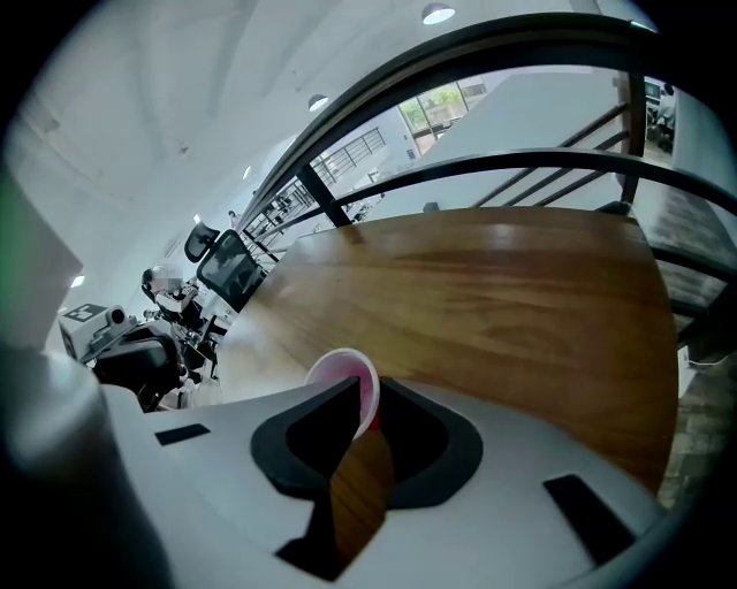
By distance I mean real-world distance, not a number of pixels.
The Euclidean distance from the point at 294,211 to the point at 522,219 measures 224.1 inches.
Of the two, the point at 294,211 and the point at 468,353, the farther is the point at 294,211.
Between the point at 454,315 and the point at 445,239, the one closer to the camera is the point at 454,315.
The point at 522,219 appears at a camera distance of 8.3 inches.
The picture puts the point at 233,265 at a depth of 41.8 inches.
